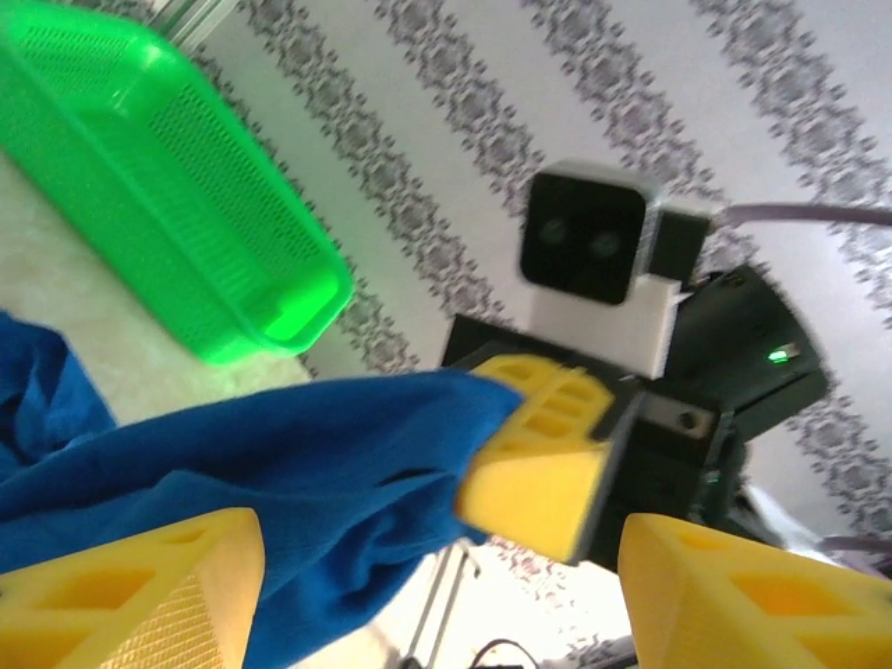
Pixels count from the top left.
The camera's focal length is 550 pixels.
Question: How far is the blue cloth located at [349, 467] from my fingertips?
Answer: approx. 4.4 centimeters

